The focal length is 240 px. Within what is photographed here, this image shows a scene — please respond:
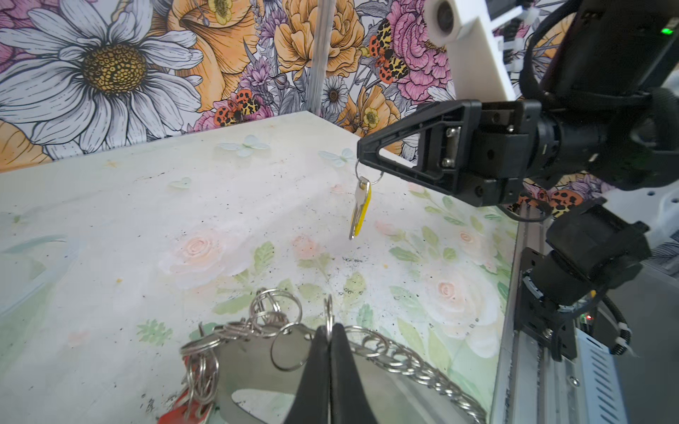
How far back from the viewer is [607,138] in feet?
0.649

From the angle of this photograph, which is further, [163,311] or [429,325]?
[429,325]

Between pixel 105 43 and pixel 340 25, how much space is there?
607 millimetres

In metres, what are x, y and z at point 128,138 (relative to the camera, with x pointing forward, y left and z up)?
(0.522, 0.443, 0.134)

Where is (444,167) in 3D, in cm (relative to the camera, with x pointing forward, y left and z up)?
(18.4, -8.8, 2.7)

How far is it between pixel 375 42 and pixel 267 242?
2.150 feet

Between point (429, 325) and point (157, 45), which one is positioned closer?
point (429, 325)

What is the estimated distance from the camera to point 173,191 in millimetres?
417

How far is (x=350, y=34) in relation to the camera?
29.54 inches

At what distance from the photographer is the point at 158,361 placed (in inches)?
9.10

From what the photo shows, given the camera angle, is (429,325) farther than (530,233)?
No

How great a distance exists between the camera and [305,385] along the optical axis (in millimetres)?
65

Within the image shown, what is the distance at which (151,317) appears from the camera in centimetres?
26.0

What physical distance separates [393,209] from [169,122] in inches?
21.88

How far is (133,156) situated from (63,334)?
340 mm

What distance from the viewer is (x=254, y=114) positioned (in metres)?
0.750

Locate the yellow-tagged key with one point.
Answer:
(359, 209)

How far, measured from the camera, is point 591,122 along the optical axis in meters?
0.194
